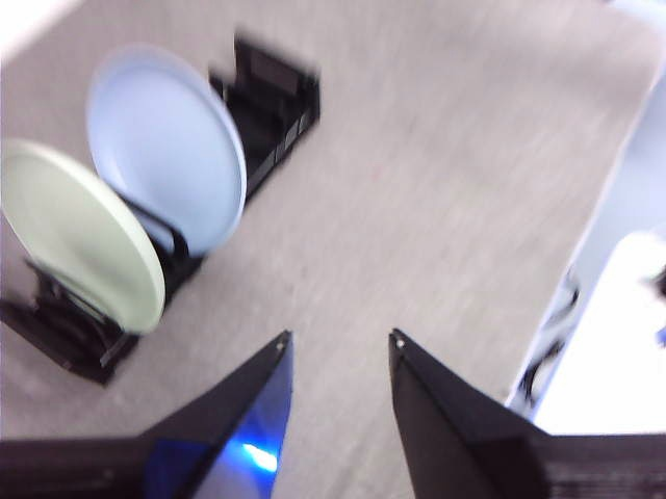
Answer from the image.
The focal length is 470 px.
The off-center distance of the green plate located at (78, 235) from the gripper centerline is 0.260 m to the left.
The approach-axis offset between the TCP and the green plate located at (78, 235) is 0.330 m.
Along the tool axis, the blue plate located at (165, 157) sits beyond the tool tip by 0.379 m.
